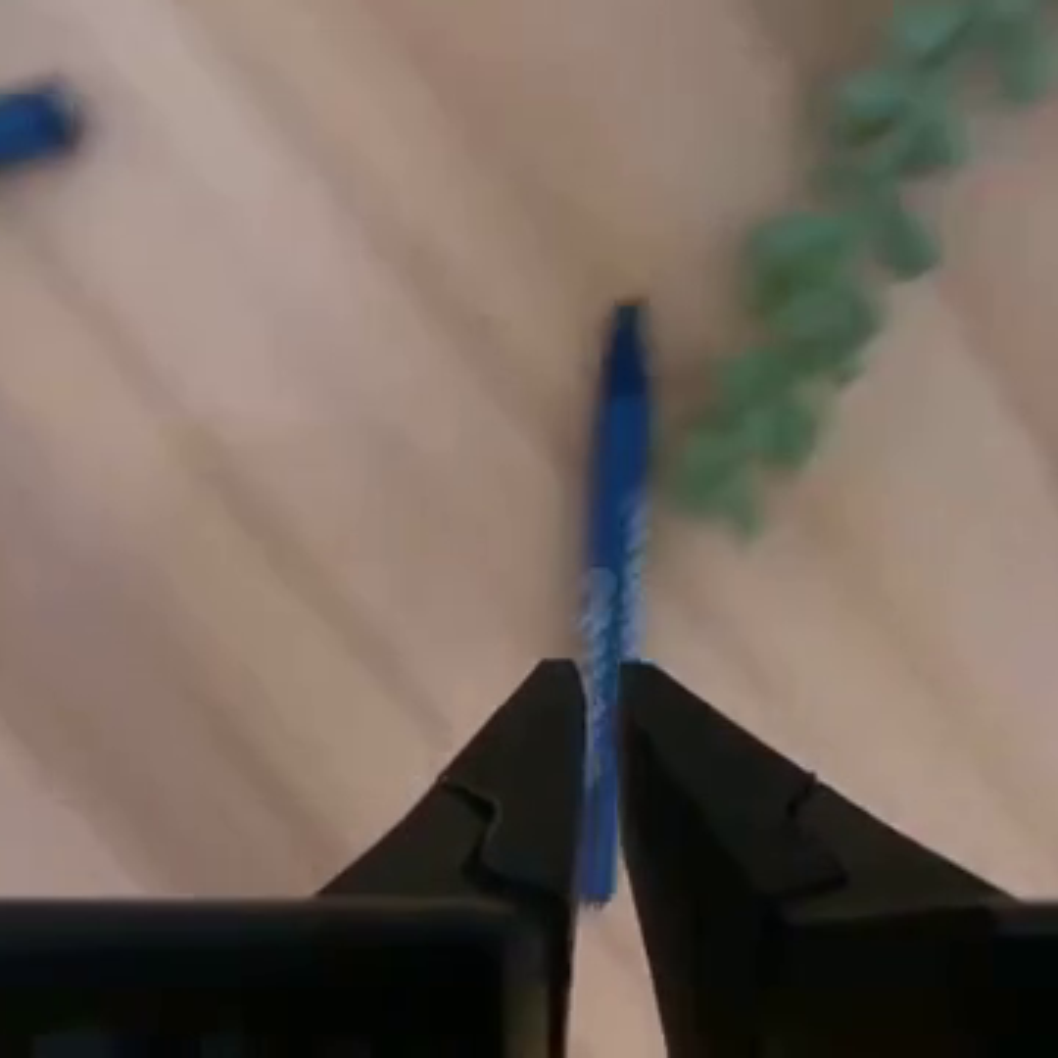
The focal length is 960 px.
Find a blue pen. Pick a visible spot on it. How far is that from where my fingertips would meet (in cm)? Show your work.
Where the fingertips would meet: at (608, 696), depth ≈ 10.9 cm
Blue pen: at (615, 468), depth ≈ 13.1 cm
Forward = object depth - fingertip depth = 13.1 - 10.9 = 2.2 cm
Right of the fingertips ≈ 0.3 cm
Down from the fingertips ≈ -2.7 cm
Total distance = √(forward² + right² + down²) = √(2.2² + 0.3² + (-2.7)²) = 3.5 cm
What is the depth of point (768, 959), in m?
0.063
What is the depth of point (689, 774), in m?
0.078
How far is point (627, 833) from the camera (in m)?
0.099
